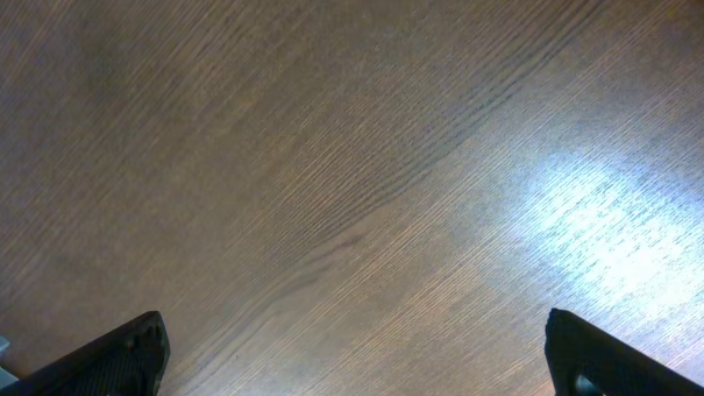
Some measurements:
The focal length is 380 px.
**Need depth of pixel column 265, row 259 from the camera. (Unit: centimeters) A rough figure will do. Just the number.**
32

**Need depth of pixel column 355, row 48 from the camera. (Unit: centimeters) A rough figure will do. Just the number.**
27

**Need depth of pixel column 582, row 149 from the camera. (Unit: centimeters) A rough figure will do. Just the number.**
29

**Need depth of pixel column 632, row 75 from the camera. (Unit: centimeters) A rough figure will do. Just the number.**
28

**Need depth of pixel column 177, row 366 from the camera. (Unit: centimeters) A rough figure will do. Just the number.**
34

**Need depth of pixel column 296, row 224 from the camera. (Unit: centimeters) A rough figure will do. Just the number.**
31

